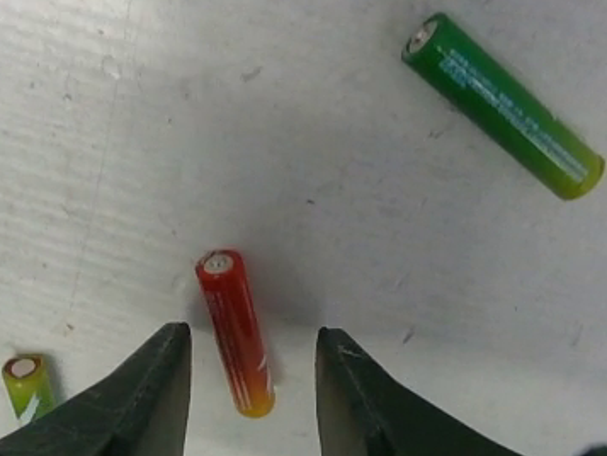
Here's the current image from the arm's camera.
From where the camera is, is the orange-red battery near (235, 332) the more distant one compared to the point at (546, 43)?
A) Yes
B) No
A) Yes
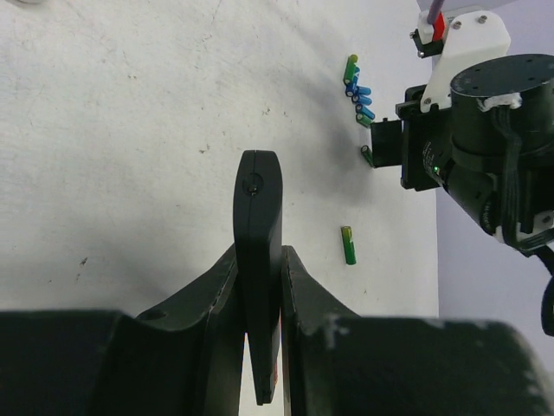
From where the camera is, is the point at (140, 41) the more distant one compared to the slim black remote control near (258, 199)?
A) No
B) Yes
B) Yes
